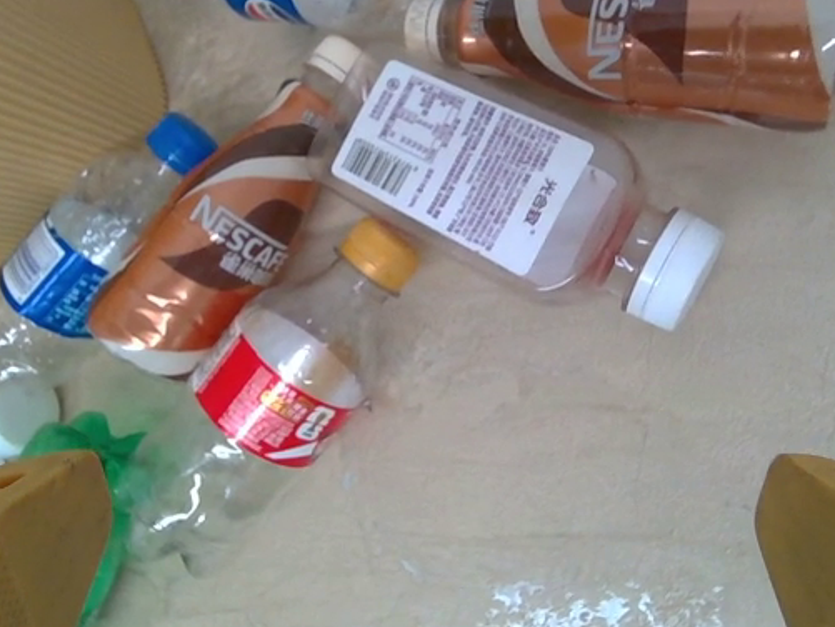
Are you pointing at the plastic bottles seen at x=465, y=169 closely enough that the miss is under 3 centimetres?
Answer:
Yes
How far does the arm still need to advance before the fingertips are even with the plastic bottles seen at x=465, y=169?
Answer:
16 centimetres
